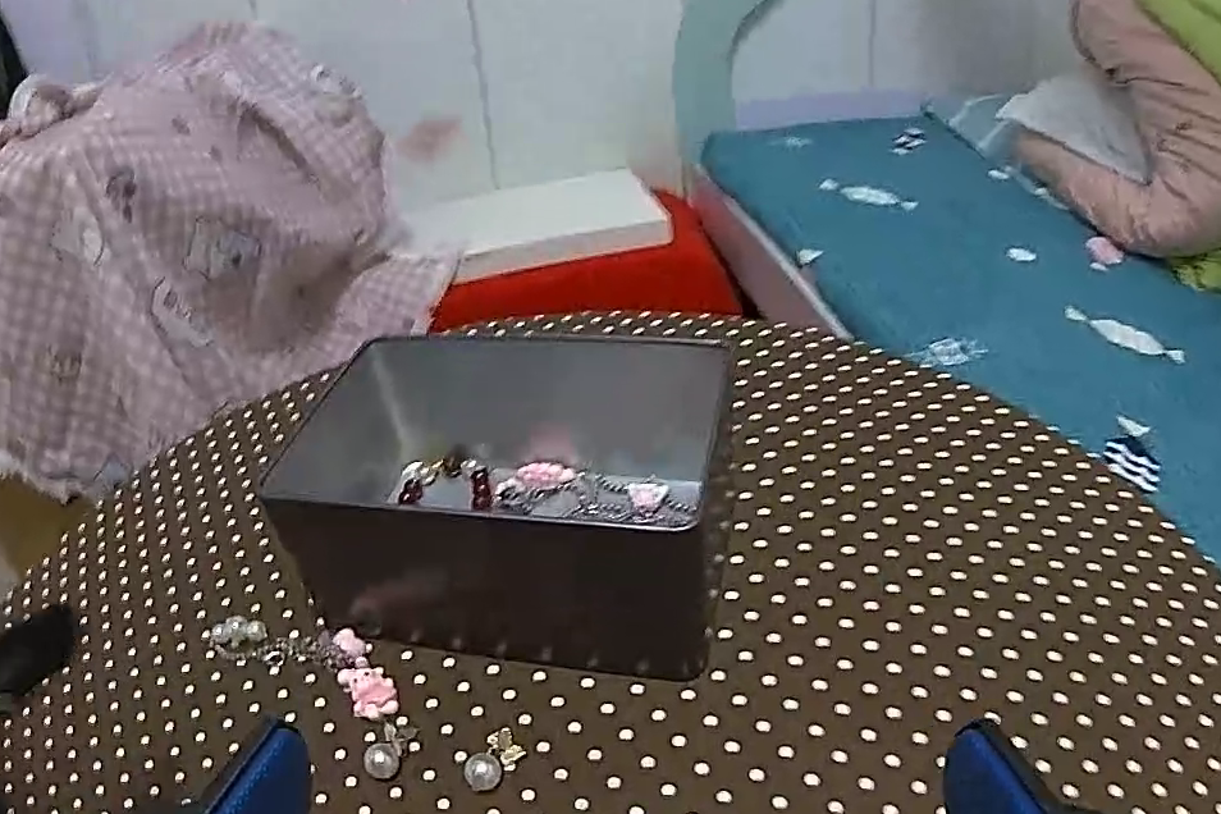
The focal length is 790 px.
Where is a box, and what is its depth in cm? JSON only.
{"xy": [494, 581], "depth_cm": 23.5}
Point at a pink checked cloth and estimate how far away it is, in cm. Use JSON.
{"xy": [167, 241], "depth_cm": 75.0}
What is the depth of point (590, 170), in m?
1.479
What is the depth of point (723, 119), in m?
1.424
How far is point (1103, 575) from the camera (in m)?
0.259
